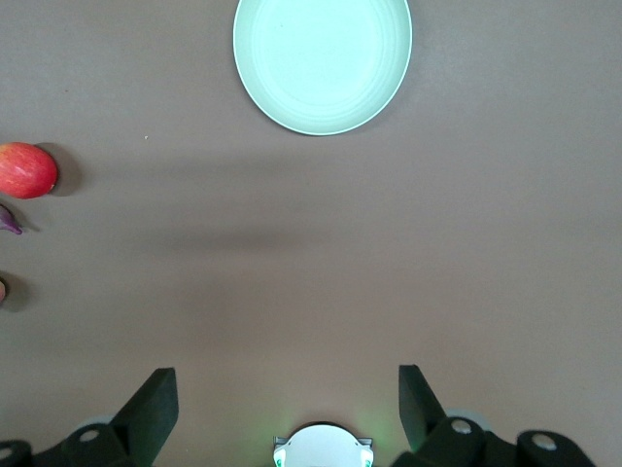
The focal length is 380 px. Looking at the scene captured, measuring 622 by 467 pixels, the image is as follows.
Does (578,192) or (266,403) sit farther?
(266,403)

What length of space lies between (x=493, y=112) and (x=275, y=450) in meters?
0.685

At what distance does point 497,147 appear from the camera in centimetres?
52.8

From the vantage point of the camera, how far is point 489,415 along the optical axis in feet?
2.222

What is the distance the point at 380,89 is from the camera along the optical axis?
494 mm

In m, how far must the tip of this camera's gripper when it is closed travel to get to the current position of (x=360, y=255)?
0.430

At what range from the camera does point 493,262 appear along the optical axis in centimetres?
58.3

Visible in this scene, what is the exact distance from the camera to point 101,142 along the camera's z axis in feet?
1.769

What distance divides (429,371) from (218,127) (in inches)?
20.71

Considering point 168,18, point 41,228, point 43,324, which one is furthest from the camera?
point 43,324

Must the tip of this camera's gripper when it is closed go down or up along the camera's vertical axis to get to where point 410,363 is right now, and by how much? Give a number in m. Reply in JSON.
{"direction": "down", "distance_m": 0.161}

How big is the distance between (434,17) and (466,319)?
0.450 meters

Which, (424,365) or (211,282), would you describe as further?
(424,365)

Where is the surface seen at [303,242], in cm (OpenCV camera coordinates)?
(-1.5, 1.2, 58.0)

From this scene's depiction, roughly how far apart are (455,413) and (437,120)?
0.514m

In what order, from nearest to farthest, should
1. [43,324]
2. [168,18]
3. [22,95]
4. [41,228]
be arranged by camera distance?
[168,18]
[22,95]
[41,228]
[43,324]

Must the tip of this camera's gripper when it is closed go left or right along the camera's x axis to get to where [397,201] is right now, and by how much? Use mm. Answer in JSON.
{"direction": "right", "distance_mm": 134}

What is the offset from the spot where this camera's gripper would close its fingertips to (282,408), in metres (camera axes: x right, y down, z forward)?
(-0.046, 0.255, 0.518)

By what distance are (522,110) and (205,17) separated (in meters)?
0.443

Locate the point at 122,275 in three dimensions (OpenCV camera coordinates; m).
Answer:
(-0.308, 0.066, 0.606)

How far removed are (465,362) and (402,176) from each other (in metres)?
0.344

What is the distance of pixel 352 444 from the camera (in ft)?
2.239

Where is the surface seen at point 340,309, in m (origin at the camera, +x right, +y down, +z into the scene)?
(0.045, 0.122, 0.616)

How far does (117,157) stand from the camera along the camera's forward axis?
1.789ft

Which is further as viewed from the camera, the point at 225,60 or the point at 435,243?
the point at 435,243

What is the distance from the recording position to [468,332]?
62.4 centimetres

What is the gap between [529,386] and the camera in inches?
25.80
